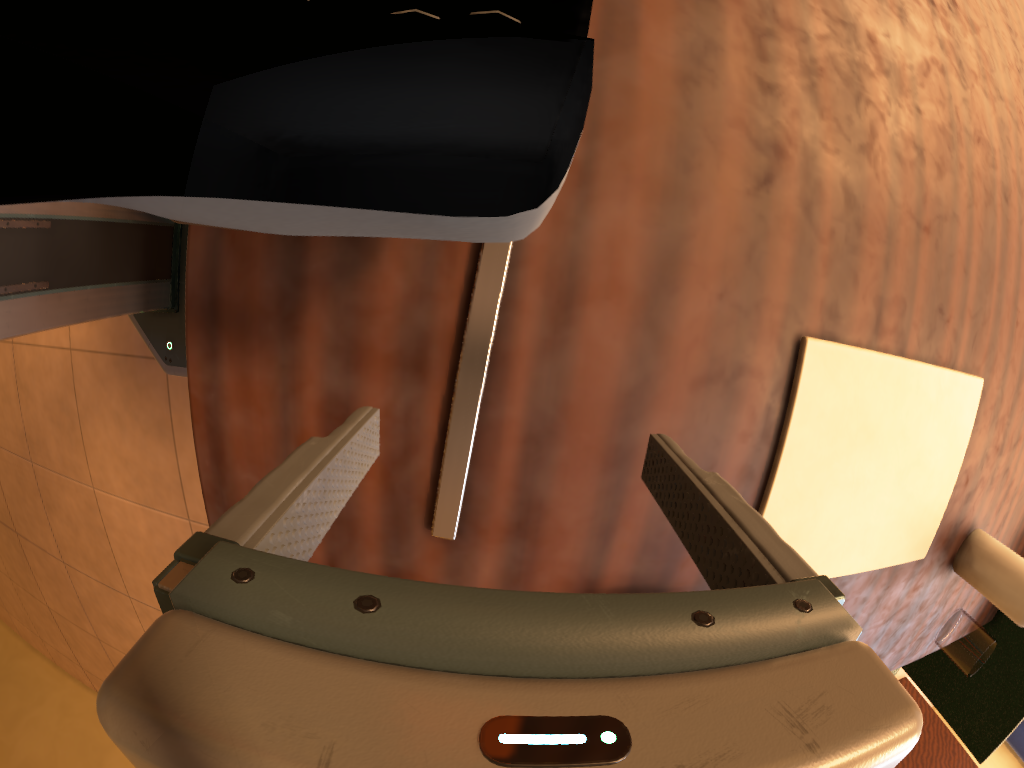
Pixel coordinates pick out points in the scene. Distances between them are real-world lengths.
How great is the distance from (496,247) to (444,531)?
0.193 metres

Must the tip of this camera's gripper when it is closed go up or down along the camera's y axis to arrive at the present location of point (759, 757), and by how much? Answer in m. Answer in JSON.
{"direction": "down", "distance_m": 0.019}

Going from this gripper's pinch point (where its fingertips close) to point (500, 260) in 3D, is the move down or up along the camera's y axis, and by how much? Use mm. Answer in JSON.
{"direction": "up", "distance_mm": 102}

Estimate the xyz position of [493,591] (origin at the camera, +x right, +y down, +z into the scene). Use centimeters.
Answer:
(-0.3, 3.7, 7.2)

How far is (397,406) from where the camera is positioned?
28.3 cm

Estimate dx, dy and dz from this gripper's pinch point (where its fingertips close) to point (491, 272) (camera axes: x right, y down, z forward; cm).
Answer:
(-1.3, -9.5, 5.0)

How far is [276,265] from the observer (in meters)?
0.259

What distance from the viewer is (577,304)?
0.269 m

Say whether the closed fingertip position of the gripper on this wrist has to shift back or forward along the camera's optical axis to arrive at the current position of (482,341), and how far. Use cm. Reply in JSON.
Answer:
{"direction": "forward", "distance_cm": 6.0}

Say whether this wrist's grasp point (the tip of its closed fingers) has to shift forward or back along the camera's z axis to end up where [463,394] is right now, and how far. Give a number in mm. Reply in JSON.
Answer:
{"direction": "forward", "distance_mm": 67}

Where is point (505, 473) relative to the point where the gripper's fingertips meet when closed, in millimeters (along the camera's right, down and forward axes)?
(-5, 32, 89)

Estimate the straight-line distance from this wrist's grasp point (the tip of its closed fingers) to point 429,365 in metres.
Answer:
0.098

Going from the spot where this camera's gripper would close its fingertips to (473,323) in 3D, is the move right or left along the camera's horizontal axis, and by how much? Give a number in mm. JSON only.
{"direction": "left", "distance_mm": 24}

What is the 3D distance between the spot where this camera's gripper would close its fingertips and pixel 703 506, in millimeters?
94

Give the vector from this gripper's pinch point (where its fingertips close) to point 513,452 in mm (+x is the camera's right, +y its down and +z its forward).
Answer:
(0, 17, 85)

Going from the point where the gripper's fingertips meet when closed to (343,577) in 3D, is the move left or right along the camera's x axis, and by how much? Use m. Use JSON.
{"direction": "left", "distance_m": 0.031}

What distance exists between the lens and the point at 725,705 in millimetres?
46

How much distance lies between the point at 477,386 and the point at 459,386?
11 mm

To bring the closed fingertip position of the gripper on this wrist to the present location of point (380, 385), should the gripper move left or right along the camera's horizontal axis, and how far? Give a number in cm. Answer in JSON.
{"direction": "left", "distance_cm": 8.7}
